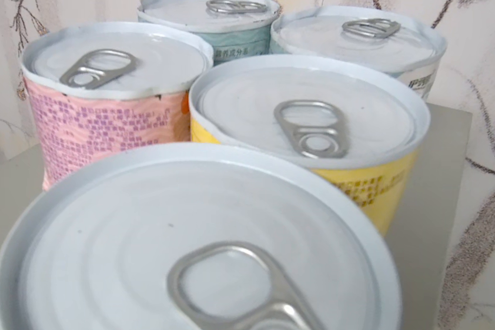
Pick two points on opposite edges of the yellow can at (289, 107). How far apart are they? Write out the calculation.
Real size ≈ 7.5 cm
Edges: (211, 69), (411, 166)
Size in pixels = √((411 - 211)² + (166 - 69)²) = 222 px
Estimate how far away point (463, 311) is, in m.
0.463
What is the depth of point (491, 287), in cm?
43.4
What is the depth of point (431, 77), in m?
0.166
